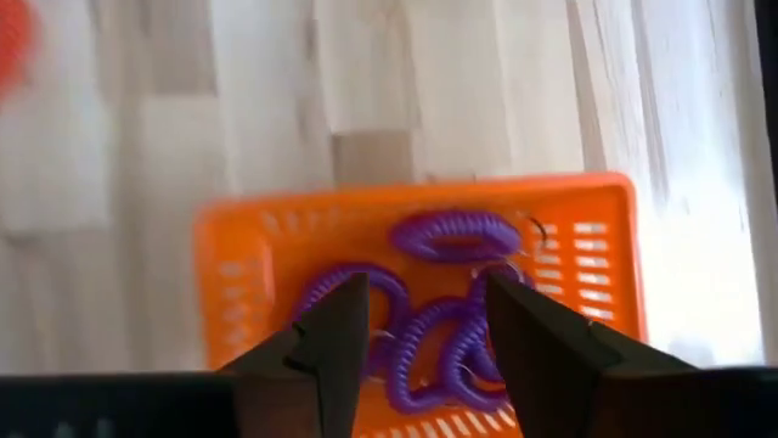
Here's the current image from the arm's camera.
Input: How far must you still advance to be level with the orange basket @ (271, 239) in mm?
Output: 55 millimetres
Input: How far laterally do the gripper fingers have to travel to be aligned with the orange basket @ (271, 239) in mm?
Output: left 63 millimetres
